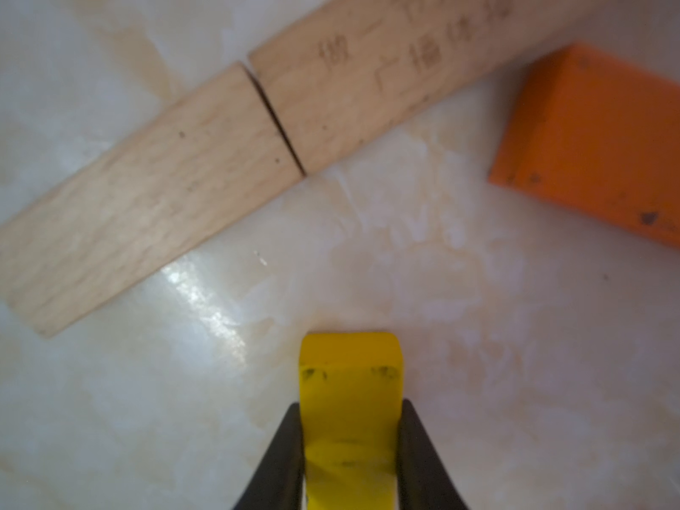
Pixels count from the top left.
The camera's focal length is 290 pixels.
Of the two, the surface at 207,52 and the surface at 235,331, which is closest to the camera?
the surface at 207,52
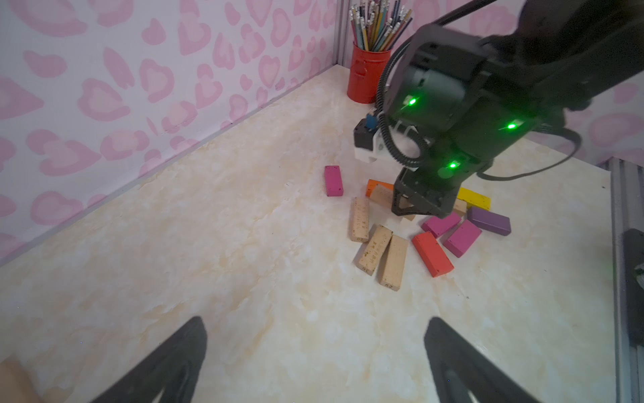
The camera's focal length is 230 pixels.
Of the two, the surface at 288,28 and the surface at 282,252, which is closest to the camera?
the surface at 282,252
